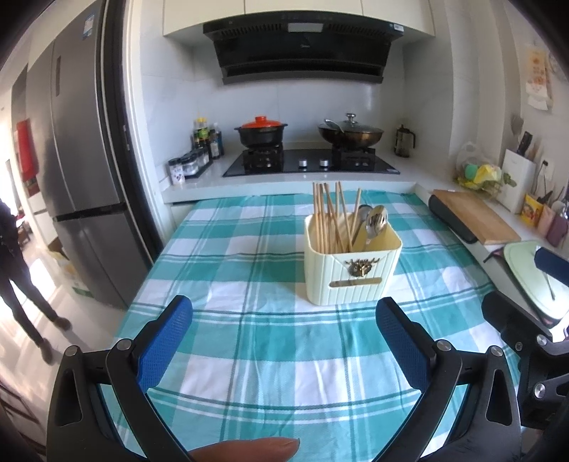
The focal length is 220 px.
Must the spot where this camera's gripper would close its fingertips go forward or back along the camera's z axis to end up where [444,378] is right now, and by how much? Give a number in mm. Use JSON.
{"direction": "back", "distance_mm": 84}

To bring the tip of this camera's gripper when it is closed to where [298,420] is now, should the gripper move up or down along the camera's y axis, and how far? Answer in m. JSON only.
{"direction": "down", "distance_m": 0.216}

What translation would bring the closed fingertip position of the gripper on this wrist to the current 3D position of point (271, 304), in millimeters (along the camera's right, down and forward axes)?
(-21, 94, 269)

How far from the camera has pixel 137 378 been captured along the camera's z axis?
0.174 feet

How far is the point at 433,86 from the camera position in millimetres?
694

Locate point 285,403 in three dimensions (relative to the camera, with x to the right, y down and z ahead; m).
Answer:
(0.003, 0.235, 0.242)

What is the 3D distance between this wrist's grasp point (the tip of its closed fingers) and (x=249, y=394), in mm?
236

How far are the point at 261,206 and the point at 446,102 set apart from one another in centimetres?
96.1

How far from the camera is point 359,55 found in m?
0.788

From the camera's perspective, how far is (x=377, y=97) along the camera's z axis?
103.0 centimetres

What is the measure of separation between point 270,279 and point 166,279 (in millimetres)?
248

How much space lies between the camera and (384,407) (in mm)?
215

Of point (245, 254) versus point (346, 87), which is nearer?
point (245, 254)

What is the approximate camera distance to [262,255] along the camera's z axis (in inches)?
20.51

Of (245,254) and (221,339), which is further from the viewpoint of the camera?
(245,254)

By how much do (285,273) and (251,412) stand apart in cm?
29.4

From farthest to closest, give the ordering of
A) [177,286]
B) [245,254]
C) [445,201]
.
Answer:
[445,201] > [245,254] > [177,286]

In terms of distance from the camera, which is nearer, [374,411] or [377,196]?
[374,411]

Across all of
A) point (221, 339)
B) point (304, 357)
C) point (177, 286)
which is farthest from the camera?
point (177, 286)

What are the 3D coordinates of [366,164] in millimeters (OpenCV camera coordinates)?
(379, -324, 911)

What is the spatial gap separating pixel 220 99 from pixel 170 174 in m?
0.587

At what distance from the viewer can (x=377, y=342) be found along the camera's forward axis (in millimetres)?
310

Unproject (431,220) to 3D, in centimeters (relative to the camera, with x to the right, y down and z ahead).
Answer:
(49.4, -4.8, 60.8)

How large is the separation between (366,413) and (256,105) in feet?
4.447

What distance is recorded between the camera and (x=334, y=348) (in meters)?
0.311

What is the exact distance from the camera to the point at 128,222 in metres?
0.794

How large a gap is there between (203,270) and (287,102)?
3.457 ft
